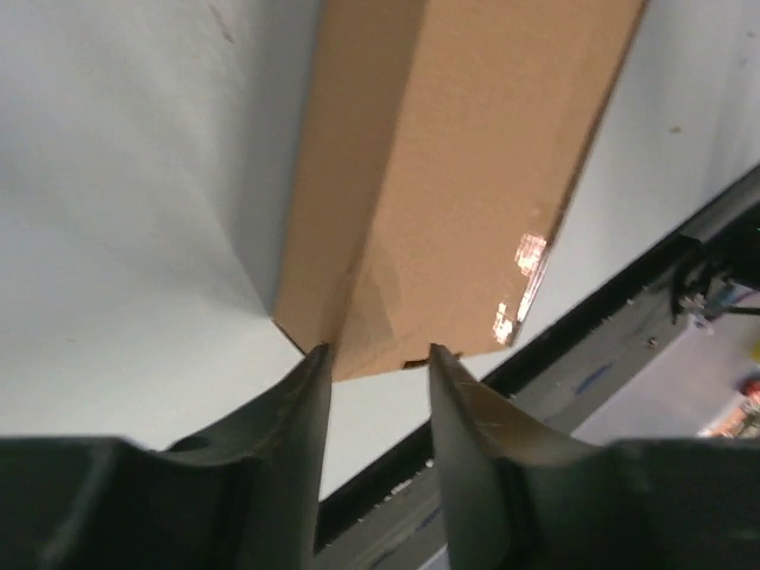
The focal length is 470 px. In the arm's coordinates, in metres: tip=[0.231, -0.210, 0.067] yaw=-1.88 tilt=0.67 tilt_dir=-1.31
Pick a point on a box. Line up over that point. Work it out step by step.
Box: pixel (455, 109)
Going straight down, the gripper lands at: (377, 343)
Offset right in the image ≈ 0.026 m
Offset up in the image ≈ 0.068 m
Image right, in the arm's axes = (cos(yaw), sin(yaw)) = (cos(-1.88), sin(-1.88)) = (-0.304, -0.953)
Image up, in the arm's axes = (-sin(yaw), cos(yaw)) = (0.953, -0.304)
Move = offset right × image right + offset up × image up = 0.026 × (-0.304, -0.953) + 0.068 × (0.953, -0.304) = (0.057, -0.045) m
Target = tip + move = (0.231, -0.210) + (0.057, -0.045) = (0.288, -0.255) m
Length of the move = √(0.057² + (-0.045)²) = 0.073 m
Lined up before the move (within 0.02 m)? 0.073 ≥ 0.02, so no
